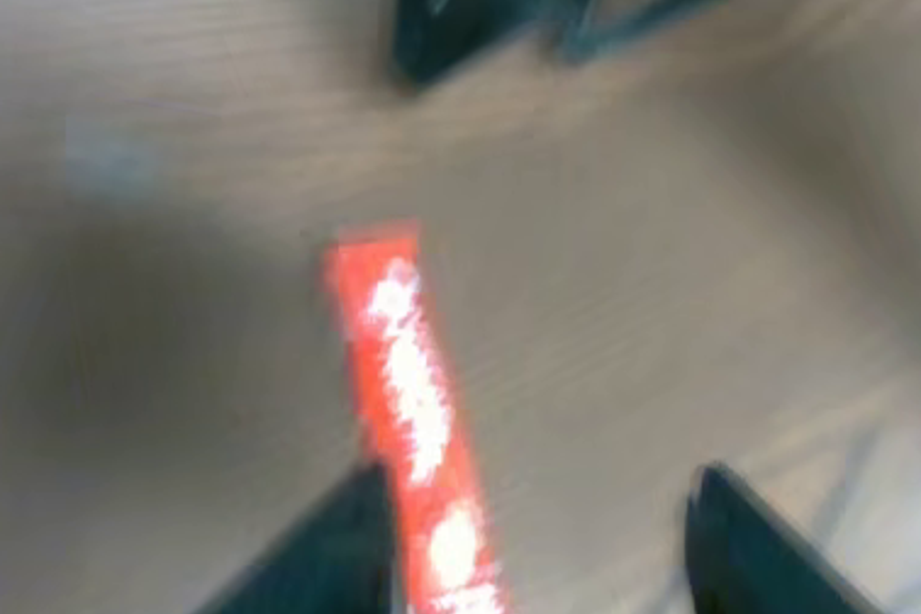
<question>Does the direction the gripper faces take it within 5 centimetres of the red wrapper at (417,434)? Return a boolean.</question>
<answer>false</answer>
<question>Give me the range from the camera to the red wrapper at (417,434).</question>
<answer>28.2 centimetres</answer>
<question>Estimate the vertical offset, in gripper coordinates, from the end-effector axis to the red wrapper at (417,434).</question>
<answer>down by 11.9 centimetres</answer>
